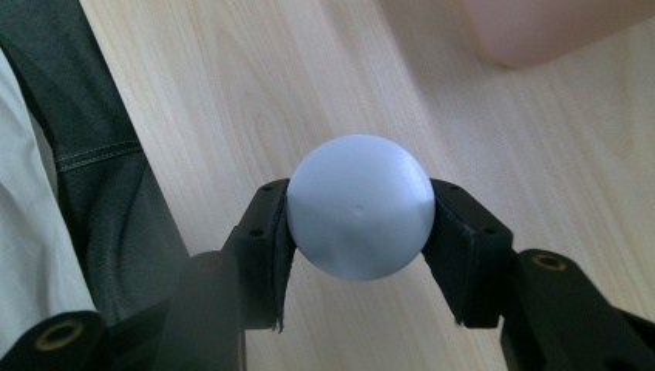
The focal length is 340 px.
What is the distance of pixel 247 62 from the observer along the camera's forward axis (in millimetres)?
187

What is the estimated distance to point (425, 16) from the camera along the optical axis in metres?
0.172

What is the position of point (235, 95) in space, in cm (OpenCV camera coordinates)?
(-5.2, -5.1, 19.0)

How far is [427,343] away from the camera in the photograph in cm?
19.4

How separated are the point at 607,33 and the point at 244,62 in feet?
0.600

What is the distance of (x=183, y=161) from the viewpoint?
198mm

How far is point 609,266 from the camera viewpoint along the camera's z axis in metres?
0.175

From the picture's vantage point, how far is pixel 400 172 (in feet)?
0.292

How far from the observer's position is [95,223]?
0.887ft

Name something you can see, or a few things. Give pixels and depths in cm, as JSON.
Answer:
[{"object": "pale ball", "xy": [359, 209], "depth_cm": 8.8}, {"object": "sleeve", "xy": [99, 155], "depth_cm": 27.2}]

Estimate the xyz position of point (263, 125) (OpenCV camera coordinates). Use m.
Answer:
(-0.036, -0.033, 0.190)

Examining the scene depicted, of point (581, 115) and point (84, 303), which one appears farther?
point (84, 303)

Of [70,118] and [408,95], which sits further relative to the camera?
[70,118]

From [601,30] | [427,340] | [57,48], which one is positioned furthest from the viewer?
[57,48]

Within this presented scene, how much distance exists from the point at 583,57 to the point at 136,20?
0.786 feet

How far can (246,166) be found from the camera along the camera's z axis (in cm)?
19.4

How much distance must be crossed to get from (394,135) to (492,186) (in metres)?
0.058

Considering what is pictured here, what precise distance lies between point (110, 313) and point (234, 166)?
7.05 inches
